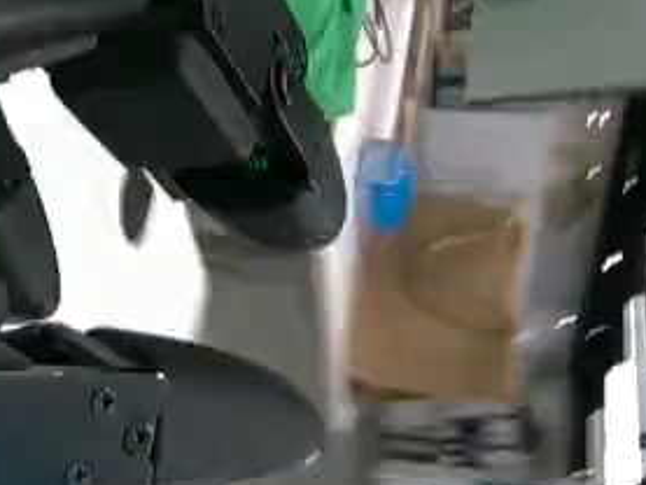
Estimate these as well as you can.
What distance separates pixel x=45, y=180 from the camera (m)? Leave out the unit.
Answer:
0.51
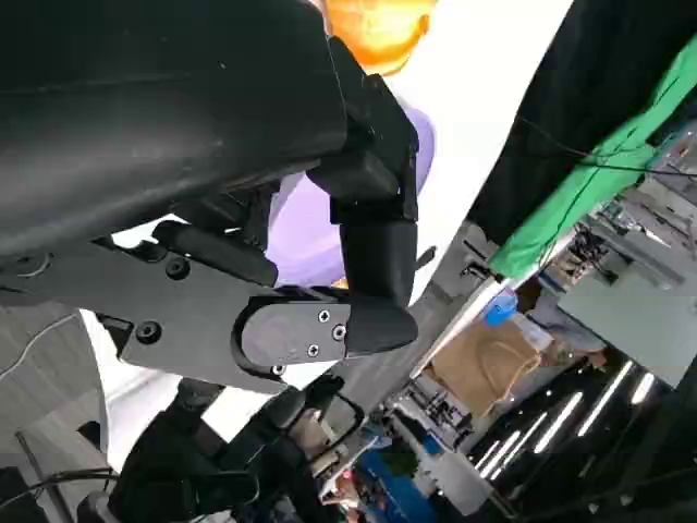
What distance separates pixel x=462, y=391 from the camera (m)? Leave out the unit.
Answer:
1.31
